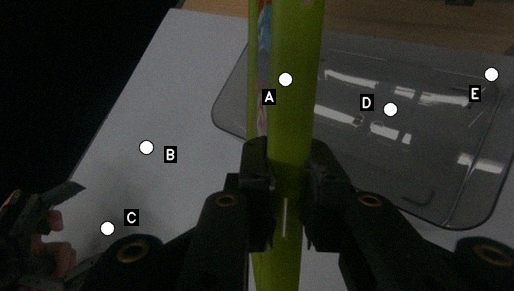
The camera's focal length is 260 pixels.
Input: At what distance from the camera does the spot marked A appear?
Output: The spot marked A sits about 7.5 cm away.
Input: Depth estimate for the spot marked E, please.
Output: I'd say 25.8 cm.
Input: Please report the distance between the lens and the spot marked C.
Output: That's 40.7 cm.
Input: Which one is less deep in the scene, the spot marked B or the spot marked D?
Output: The spot marked D is in front.
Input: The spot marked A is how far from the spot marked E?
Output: approx 29.4 cm
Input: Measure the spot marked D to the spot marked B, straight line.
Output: They're about 35.5 cm apart.
